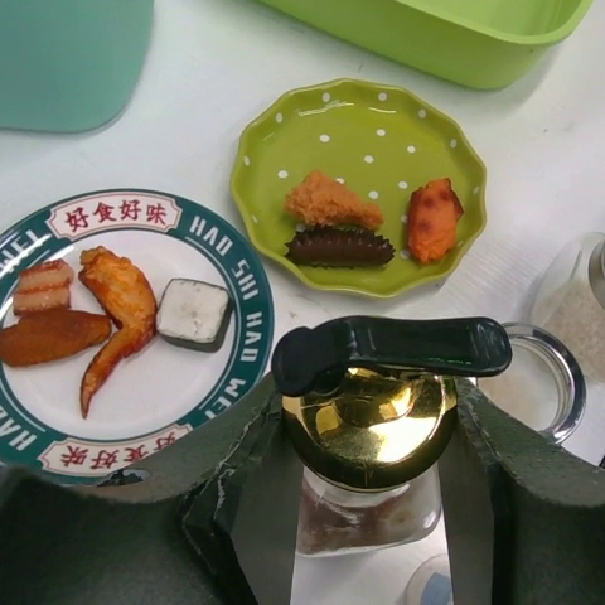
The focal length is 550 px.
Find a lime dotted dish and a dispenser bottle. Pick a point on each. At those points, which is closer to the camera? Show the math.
Lime dotted dish: pixel (359, 183), depth: about 43.0 cm
Dispenser bottle: pixel (372, 422), depth: about 10.9 cm
Depths: 10.9 < 43.0
Closer: dispenser bottle
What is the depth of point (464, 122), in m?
0.478
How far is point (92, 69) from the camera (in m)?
0.383
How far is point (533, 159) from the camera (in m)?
0.474
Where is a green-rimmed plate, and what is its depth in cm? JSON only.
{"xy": [107, 334], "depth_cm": 35.6}
